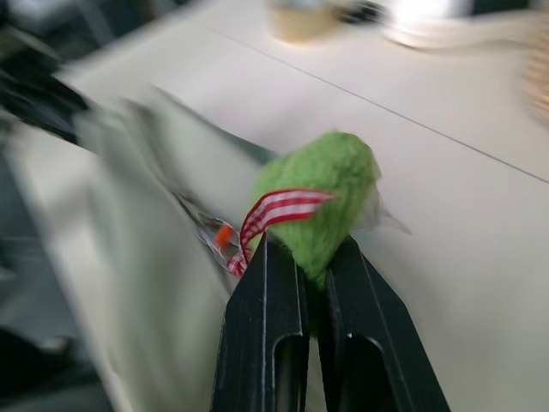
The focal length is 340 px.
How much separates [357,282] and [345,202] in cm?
1.6

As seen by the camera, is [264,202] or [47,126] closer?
[264,202]

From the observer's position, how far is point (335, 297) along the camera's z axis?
2.48 inches

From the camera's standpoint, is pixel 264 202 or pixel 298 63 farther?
pixel 298 63

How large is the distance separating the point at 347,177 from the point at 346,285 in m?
0.022

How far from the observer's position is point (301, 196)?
7.0 centimetres

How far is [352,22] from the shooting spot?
0.533 meters

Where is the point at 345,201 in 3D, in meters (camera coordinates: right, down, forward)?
(0.015, -0.001, 0.069)

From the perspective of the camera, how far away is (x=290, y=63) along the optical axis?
503 mm

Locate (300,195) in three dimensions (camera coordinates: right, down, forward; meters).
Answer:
(0.006, -0.002, 0.070)

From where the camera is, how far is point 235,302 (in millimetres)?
62

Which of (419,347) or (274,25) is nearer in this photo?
(419,347)

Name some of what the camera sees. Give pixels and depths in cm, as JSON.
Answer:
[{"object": "keychain", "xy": [322, 193], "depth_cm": 6.9}, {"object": "red-and-white striped ribbon", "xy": [287, 209], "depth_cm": 7.2}]

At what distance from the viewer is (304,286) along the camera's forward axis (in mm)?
65

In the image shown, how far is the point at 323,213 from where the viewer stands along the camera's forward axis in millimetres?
69

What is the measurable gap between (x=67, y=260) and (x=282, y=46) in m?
0.432

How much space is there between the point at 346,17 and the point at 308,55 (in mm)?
105

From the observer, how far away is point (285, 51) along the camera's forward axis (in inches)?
20.90
